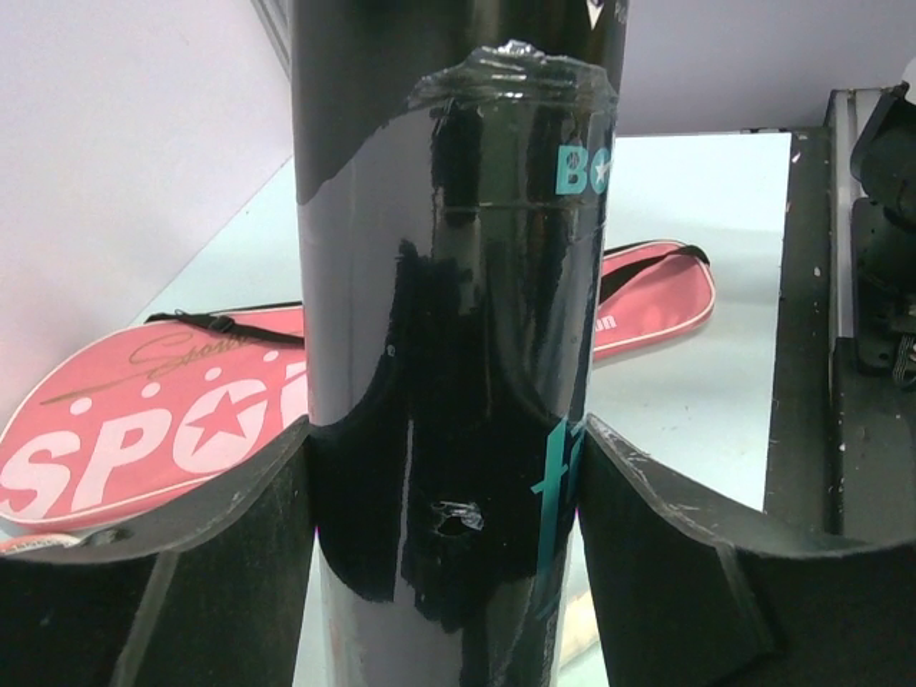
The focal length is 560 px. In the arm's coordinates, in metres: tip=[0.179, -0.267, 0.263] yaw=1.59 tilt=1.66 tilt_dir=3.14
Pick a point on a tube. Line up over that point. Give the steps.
Tube: pixel (455, 120)
Going straight down, the gripper lands at: (455, 414)
Offset right in the picture ≈ 0.023 m
Offset up in the picture ≈ -0.010 m (measured in the arm's xy plane; from this camera angle, the point appears above the landing spot)
Picture right, in the arm's axes = (cos(yaw), sin(yaw)) = (cos(1.59), sin(1.59)) = (-0.019, 1.000)
Picture up, in the arm's axes = (-sin(yaw), cos(yaw)) = (-1.000, -0.019)
Move = offset right * picture right + offset up * picture up = 0.023 * (-0.019, 1.000) + (-0.010) * (-1.000, -0.019) = (0.010, 0.023) m
New position = tip + move = (0.179, -0.267) + (0.010, 0.023) = (0.189, -0.244) m
Distance to move = sqrt(0.010^2 + 0.023^2) = 0.025 m
Lined up before the move (within 0.02 m)? 0.025 >= 0.02, so no
